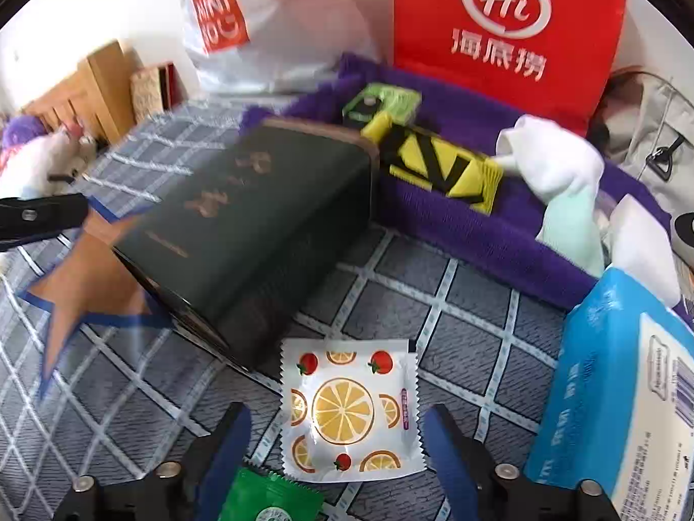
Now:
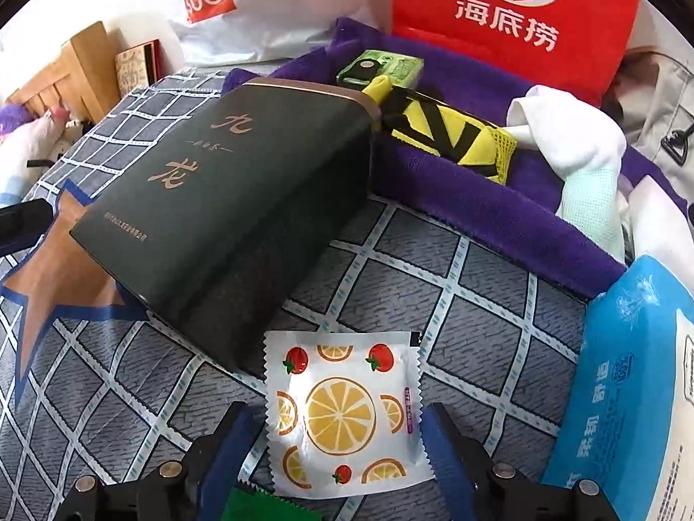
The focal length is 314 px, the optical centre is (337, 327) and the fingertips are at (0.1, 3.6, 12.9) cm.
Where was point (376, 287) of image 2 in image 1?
[375, 304]
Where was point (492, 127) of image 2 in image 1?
[480, 159]
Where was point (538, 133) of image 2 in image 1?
[522, 162]
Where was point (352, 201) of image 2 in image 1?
[355, 229]
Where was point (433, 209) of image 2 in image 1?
[425, 235]
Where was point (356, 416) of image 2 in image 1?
[357, 411]
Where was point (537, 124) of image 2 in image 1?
[522, 154]
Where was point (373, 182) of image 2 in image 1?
[373, 213]
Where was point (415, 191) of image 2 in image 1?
[409, 221]
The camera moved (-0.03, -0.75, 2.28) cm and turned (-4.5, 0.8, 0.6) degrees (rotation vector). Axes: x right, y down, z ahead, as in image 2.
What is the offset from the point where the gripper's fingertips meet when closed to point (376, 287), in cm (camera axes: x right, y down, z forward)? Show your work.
Match in image 1: (375, 304)
Lens distortion: small
With the camera's turn undone = (375, 304) rotated by (4.5, -0.8, -0.6) degrees = (371, 279)
Parallax in y = 279 - 287 = -8 px, too small to triangulate
Depth ≈ 13.8 cm
Right of the camera = (x - centre x) · depth / focal length = (376 - 337) · 13.8 / 314 = 1.7 cm
Down from the camera = (y - centre y) · depth / focal length = (287 - 327) · 13.8 / 314 = -1.8 cm
From the fingertips = (right, down, depth) - fingertips = (1.7, -1.8, 13.8) - (0.1, 3.6, 12.9) = (1.6, -5.4, 0.9) cm
Would the fingertips close on that exact spot? no
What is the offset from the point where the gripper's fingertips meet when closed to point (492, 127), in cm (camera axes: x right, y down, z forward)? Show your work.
Match in image 1: (480, 159)
Lens distortion: too large to triangulate
Depth ≈ 15.2 cm
Right of the camera ≈ 9.8 cm
Down from the camera ≈ -12.7 cm
From the fingertips = (right, down, depth) - fingertips = (9.8, -12.7, 15.2) - (0.1, 3.6, 12.9) = (9.7, -16.3, 2.3) cm
Would the fingertips close on that exact spot? no
